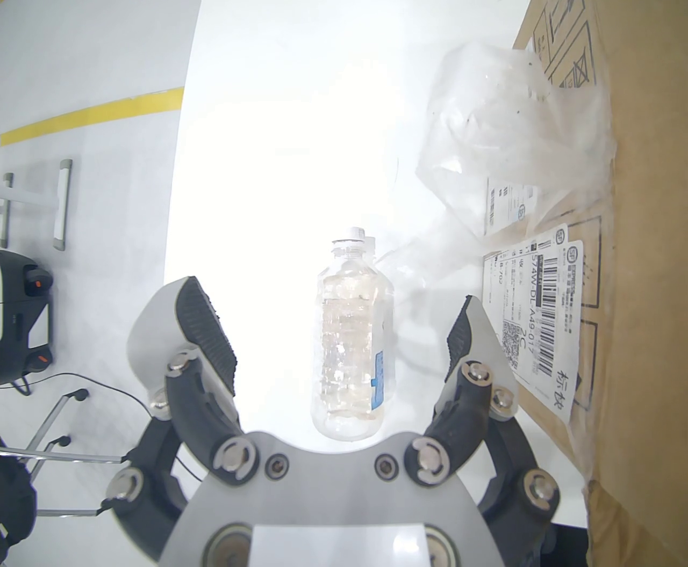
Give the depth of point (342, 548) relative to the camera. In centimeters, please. Around 5.0 cm.
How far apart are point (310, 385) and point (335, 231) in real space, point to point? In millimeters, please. Somewhere around 167 mm.
